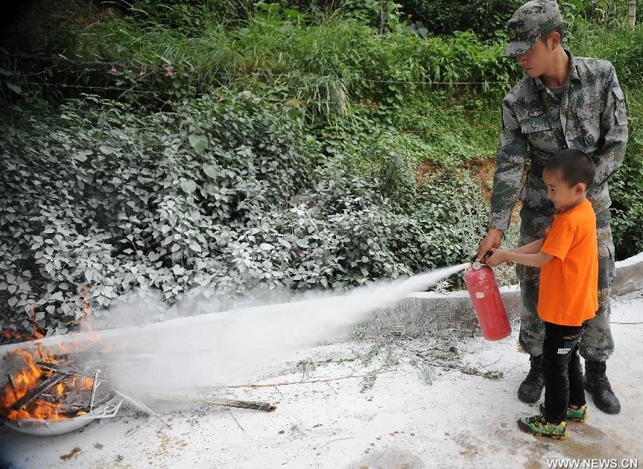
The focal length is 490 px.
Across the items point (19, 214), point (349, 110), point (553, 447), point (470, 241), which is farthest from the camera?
point (349, 110)

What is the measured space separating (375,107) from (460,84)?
5.38ft

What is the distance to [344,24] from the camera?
24.6 ft

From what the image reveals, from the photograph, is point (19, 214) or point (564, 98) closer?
point (564, 98)

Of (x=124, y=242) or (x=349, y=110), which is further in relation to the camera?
(x=349, y=110)

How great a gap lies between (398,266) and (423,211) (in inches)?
38.4

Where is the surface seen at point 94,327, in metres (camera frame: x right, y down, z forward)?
(-1.70, 0.70, 3.67)

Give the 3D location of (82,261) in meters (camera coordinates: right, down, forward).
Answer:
(-1.86, 0.21, 3.82)

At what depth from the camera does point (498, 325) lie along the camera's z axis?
3068mm

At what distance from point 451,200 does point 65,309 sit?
3.82m

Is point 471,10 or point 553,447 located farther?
point 471,10

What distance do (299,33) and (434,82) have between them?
2082mm

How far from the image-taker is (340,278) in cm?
431

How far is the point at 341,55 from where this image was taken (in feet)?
22.0

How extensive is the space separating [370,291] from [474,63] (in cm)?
472

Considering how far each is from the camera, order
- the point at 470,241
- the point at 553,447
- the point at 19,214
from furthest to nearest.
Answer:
the point at 470,241 > the point at 19,214 > the point at 553,447

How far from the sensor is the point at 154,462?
101 inches

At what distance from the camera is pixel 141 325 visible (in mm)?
3482

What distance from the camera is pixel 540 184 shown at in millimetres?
2866

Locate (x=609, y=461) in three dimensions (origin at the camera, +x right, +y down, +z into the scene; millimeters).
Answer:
(1439, 1139, 2417)

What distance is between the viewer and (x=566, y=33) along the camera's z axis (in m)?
8.33

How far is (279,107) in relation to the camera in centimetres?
575

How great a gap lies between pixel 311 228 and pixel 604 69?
2.61m
